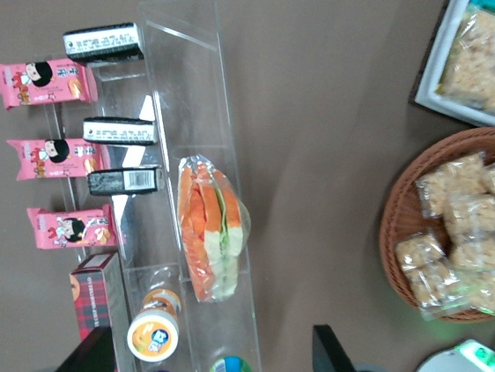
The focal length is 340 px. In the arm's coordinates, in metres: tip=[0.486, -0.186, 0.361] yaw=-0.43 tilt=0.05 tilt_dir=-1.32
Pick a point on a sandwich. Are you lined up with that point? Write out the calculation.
Sandwich: at (209, 229)
Going straight down, the gripper lands at: (221, 249)
Error right in the image ~ -0.008 m
Error up in the image ~ 0.020 m
Image right, in the arm's axes = (cos(yaw), sin(yaw)) = (cos(-0.43), sin(-0.43)) = (0.909, -0.417)
Image up, in the arm's axes = (-sin(yaw), cos(yaw)) = (0.417, 0.909)
Move = error right * image right + error up * image up = -0.008 * (0.909, -0.417) + 0.020 * (0.417, 0.909) = (0.001, 0.022) m
Goal = tip + move = (0.486, -0.186) + (0.001, 0.022) = (0.487, -0.164) m
Length of the move = sqrt(0.001**2 + 0.022**2) = 0.022 m
Lined up (within 0.02 m)? 0.022 >= 0.02, so no
